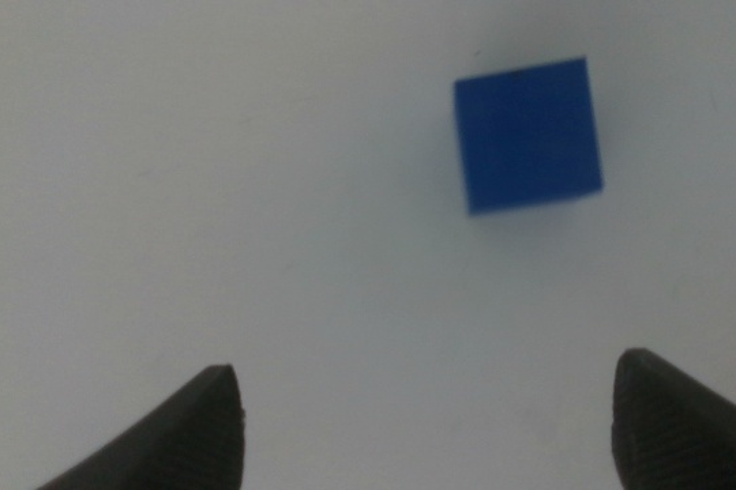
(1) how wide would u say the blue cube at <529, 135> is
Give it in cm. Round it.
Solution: 5
